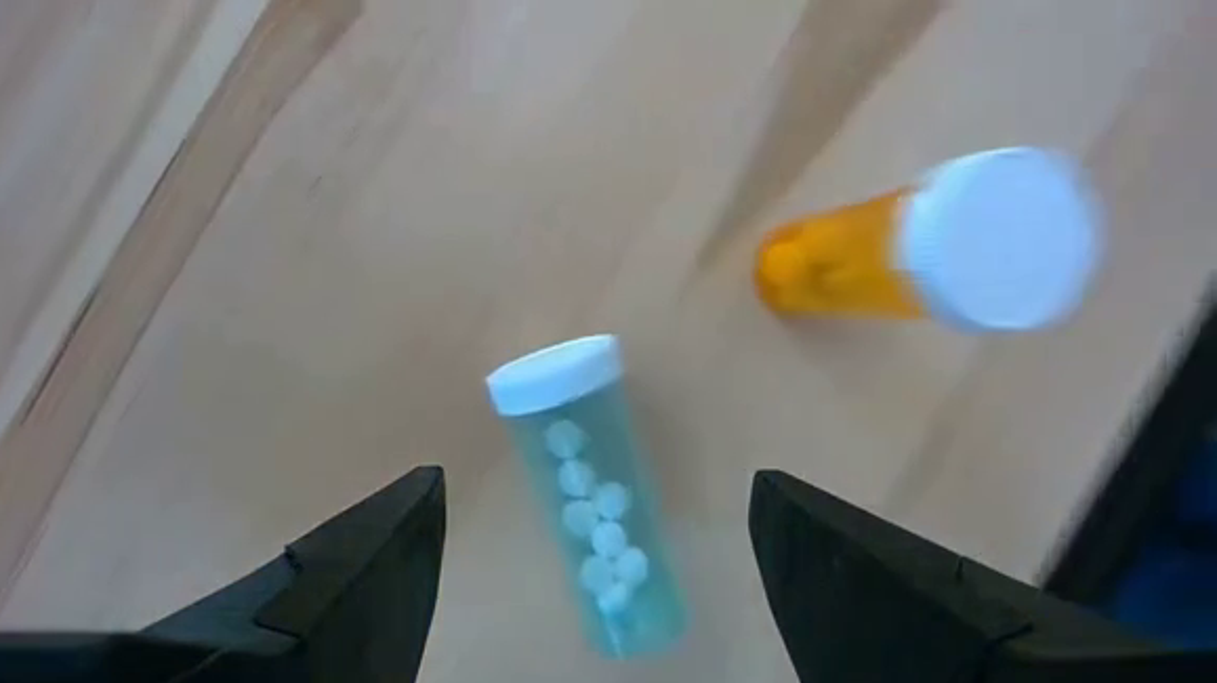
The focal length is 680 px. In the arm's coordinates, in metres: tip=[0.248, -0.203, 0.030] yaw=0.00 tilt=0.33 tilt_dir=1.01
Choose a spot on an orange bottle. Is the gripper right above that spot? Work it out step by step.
Orange bottle: at (923, 240)
Going straight down, the gripper lands at: (568, 464)
Gap right in the picture ≈ 0.041 m
Gap up in the picture ≈ 0.040 m
Picture right, in the arm's axes = (cos(yaw), sin(yaw)) = (cos(0.00), sin(0.00)) = (1.000, 0.000)
Picture up, in the arm's axes = (-sin(yaw), cos(yaw)) = (0.000, 1.000)
Move = gap right × picture right + gap up × picture up = 0.041 × (1.000, 0.000) + 0.040 × (0.000, 1.000) = (0.041, 0.040) m
Target = tip + move = (0.248, -0.203) + (0.041, 0.040) = (0.289, -0.163) m
Distance to move = √(0.041² + 0.040²) = 0.057 m
Lined up (within 0.02 m)? 0.057 ≥ 0.02, so no
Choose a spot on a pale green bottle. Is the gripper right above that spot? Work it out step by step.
Pale green bottle: at (595, 505)
Going straight down, the gripper lands at: (568, 464)
Gap right in the picture ≈ 0.006 m
Gap up in the picture ≈ -0.009 m
Picture right, in the arm's axes = (cos(yaw), sin(yaw)) = (cos(0.00), sin(0.00)) = (1.000, 0.000)
Picture up, in the arm's axes = (-sin(yaw), cos(yaw)) = (0.000, 1.000)
Move = gap right × picture right + gap up × picture up = 0.006 × (1.000, 0.000) + (-0.009) × (0.000, 1.000) = (0.006, -0.009) m
Target = tip + move = (0.248, -0.203) + (0.006, -0.009) = (0.254, -0.212) m
Distance to move = √(0.006² + (-0.009)²) = 0.011 m
Lined up (within 0.02 m)? 0.011 < 0.02, so yes
